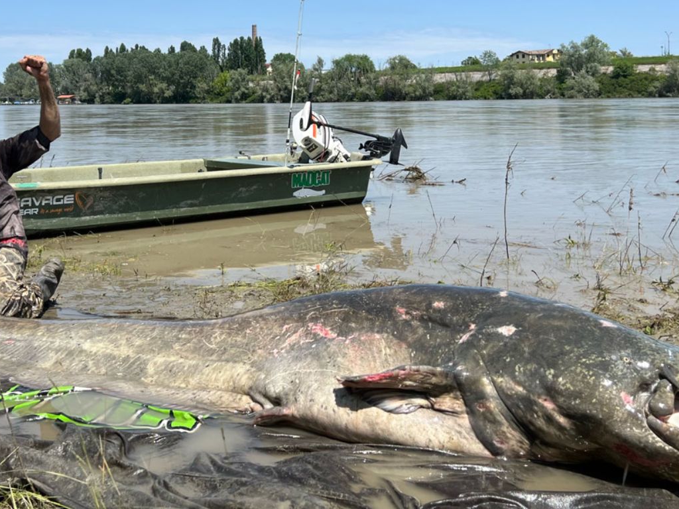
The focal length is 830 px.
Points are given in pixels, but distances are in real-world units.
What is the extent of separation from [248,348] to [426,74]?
253ft

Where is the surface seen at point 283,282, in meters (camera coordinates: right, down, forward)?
(-0.45, 0.22, 6.70)

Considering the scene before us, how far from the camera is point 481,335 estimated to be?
3.43 meters

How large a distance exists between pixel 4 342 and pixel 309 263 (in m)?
3.85

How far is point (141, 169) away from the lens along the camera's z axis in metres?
12.1

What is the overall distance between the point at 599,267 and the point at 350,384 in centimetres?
467

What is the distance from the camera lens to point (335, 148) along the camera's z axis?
12.3 m

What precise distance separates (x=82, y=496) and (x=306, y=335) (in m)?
1.30

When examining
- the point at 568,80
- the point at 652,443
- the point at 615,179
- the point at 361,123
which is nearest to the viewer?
the point at 652,443

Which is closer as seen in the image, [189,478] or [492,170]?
[189,478]

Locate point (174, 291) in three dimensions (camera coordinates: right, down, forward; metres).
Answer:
(-1.34, 0.30, 6.71)

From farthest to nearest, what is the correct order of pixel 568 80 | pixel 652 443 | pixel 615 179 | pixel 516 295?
pixel 568 80 → pixel 615 179 → pixel 516 295 → pixel 652 443

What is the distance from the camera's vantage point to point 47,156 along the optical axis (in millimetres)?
19000

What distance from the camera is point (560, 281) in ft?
23.1

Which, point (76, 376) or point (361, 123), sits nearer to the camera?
point (76, 376)

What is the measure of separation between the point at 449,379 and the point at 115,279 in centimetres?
458

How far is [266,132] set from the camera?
2917 centimetres

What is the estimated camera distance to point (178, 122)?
39420 millimetres

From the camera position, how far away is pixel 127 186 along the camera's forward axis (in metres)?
9.56

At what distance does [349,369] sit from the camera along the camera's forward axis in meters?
3.66

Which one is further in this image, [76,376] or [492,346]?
[76,376]

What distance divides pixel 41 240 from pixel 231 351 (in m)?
5.90

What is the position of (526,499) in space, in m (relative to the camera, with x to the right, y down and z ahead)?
(0.66, 0.86, 2.95)
